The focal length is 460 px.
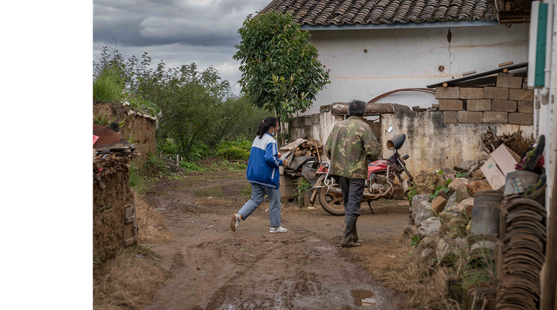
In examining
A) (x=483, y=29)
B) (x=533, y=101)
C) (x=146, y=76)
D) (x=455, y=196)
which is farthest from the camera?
(x=146, y=76)

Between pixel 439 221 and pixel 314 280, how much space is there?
1.57 m

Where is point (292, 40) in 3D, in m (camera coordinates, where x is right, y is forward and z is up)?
(0.35, 11.20, 2.79)

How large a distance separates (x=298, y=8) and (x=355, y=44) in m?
2.05

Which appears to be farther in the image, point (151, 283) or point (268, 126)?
point (268, 126)

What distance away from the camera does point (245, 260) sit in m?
5.59

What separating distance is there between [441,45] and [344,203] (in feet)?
23.3

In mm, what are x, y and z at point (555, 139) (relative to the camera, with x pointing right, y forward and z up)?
(1878, 3100, 104)

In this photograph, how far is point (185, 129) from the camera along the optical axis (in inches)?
757

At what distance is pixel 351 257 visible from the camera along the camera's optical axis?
18.7 ft

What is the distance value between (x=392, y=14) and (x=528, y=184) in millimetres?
9158

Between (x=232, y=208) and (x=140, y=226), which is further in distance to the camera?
(x=232, y=208)

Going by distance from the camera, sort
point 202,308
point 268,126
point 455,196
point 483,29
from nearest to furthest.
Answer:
point 202,308, point 455,196, point 268,126, point 483,29

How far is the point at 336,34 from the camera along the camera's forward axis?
12.2m

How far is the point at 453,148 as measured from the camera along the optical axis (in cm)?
1056

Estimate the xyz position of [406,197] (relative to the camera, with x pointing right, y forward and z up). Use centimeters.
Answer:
(291, 1041, -96)

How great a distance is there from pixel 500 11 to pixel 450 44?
5.90 m

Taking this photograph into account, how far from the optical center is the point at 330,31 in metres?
12.2

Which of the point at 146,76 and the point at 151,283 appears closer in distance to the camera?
the point at 151,283

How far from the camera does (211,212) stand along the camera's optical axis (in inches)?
373

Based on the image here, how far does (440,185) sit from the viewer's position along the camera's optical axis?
600 cm

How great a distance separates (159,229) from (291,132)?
607cm

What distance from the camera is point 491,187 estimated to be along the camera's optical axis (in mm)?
4539
